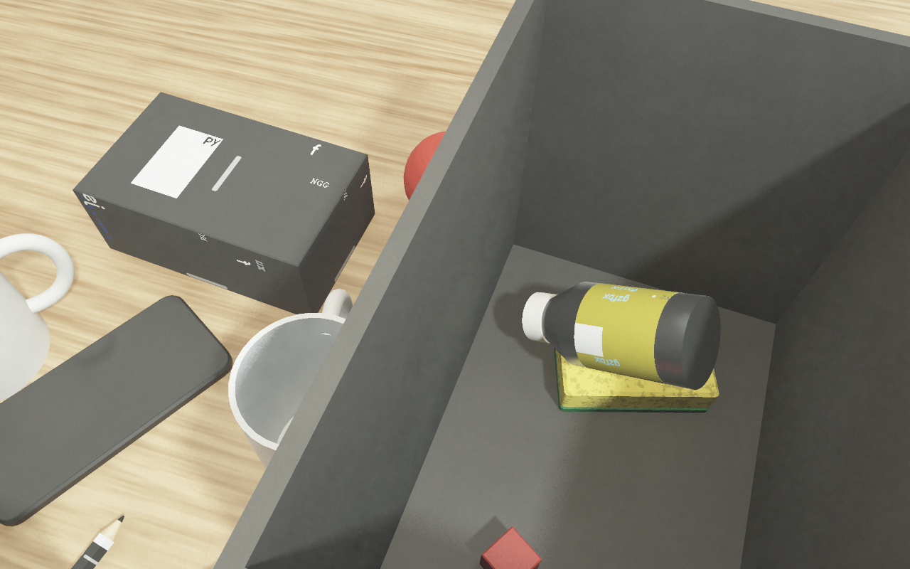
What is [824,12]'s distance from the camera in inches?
26.56

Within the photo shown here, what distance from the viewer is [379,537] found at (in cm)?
36.1

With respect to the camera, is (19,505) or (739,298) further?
(739,298)

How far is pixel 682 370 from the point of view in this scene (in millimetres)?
362

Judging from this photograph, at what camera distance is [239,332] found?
477mm

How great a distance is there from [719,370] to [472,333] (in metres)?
0.161

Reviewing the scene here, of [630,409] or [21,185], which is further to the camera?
[21,185]

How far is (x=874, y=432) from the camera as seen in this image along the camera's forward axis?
0.939 ft

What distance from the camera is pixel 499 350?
46.9 cm

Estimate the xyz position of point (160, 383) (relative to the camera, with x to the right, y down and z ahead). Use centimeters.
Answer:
(-18.3, 6.1, 44.7)

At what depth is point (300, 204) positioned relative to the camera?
0.455 metres

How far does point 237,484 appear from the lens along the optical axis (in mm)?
421

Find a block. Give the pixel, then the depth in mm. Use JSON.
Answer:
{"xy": [510, 553], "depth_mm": 377}

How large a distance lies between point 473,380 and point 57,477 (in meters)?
0.248

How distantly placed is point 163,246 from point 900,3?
69.2cm

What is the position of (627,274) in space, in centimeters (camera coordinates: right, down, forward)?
(11.9, -0.7, 49.8)

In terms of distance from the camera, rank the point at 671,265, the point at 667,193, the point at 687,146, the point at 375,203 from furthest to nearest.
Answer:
the point at 375,203, the point at 671,265, the point at 667,193, the point at 687,146

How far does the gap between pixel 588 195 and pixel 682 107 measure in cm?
9.2
